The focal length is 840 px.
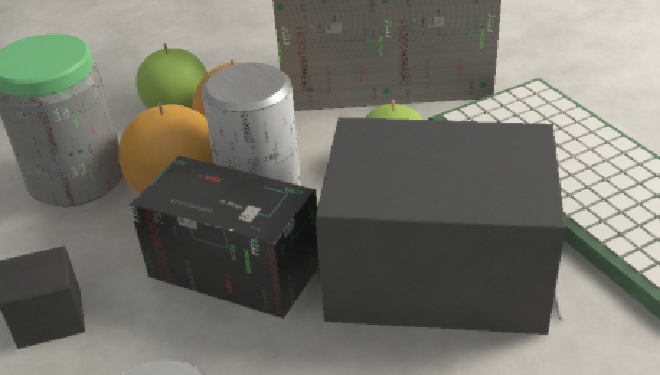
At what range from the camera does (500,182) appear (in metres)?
0.55

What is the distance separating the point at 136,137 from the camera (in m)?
0.67

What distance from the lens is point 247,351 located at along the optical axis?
0.58 meters

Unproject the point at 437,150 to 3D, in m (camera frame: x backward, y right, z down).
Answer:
(-0.585, 0.075, -0.025)

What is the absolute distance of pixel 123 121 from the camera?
2.684 feet

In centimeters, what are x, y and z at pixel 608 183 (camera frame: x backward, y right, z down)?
(-67.5, 22.6, -0.3)

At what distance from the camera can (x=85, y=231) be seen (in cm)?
69.0

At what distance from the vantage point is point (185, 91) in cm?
78.1

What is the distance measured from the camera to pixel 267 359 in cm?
57.1

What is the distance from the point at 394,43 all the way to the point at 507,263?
0.998ft

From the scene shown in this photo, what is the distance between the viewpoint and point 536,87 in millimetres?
797

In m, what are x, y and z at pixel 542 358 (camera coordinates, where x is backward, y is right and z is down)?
(-0.558, 0.143, 0.115)

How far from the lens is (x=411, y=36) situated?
0.77 meters

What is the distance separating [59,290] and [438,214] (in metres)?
0.26
